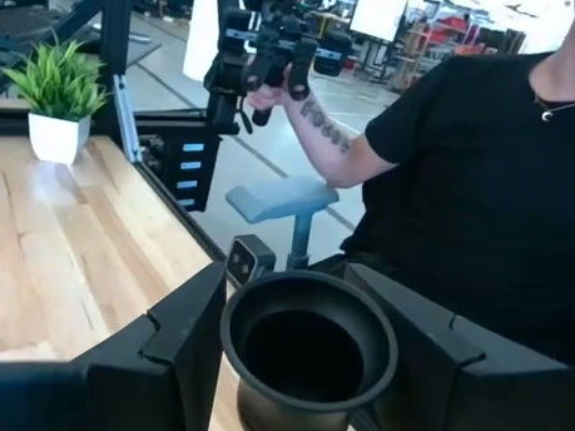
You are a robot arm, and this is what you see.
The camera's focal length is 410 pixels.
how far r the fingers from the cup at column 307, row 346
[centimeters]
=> 1.9 centimeters
